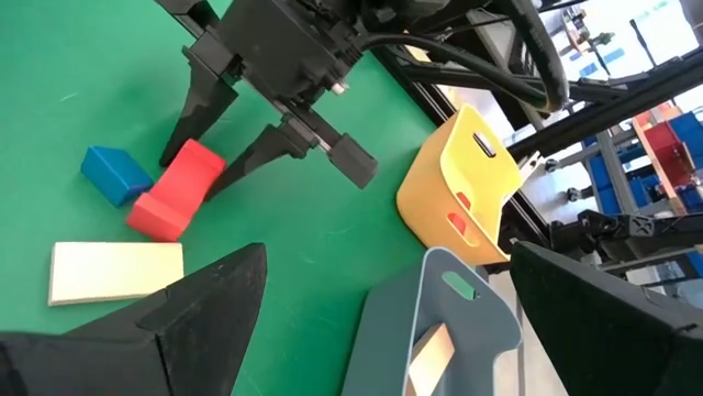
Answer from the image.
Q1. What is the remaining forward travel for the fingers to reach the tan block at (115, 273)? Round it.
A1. 0.07 m

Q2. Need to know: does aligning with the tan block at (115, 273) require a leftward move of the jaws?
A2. yep

